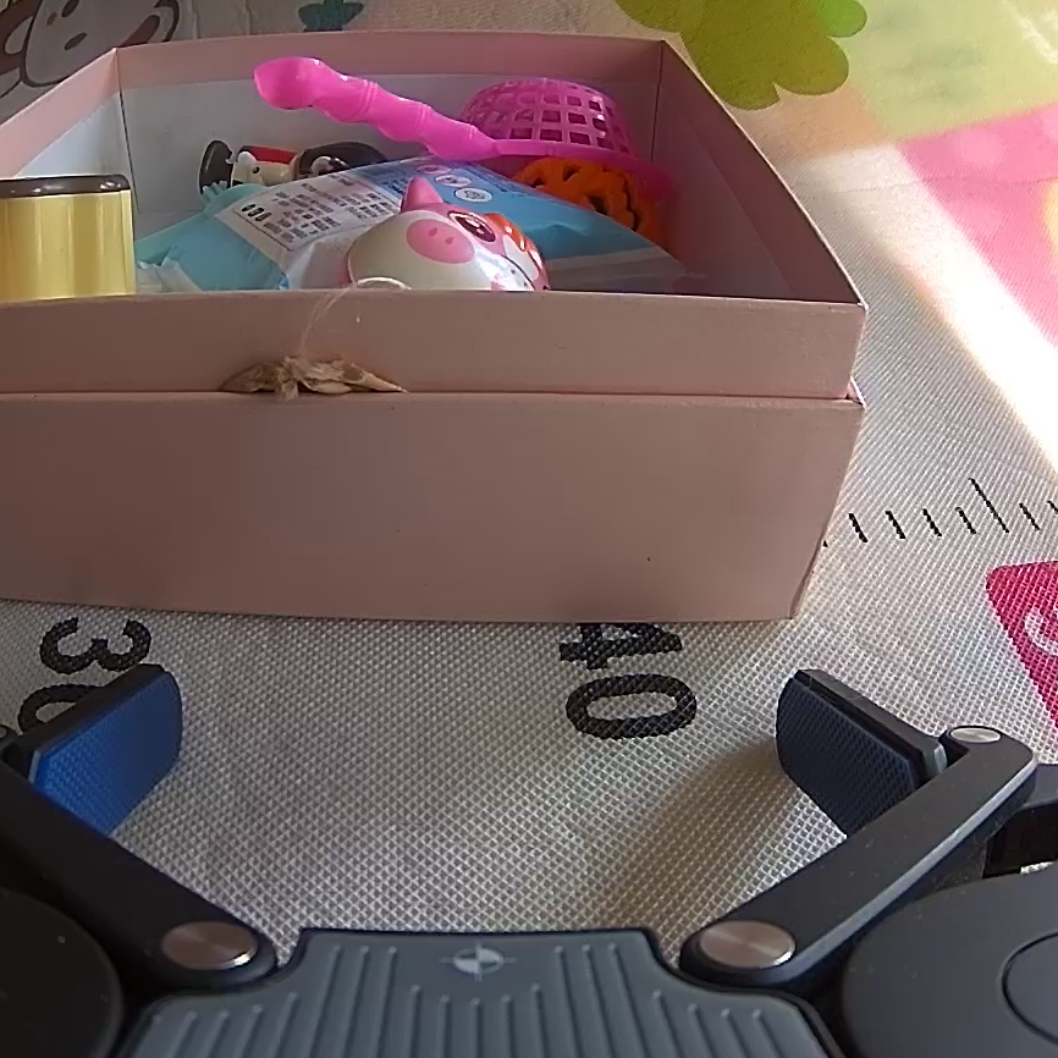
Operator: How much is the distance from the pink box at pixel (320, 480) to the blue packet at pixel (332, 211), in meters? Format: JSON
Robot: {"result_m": 0.087}
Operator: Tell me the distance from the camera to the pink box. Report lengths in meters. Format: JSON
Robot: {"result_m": 0.149}
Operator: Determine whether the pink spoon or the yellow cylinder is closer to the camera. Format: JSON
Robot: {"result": "yellow cylinder"}
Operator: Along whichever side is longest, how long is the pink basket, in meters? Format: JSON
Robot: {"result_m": 0.050}
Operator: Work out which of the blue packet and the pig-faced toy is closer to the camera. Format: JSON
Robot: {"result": "pig-faced toy"}
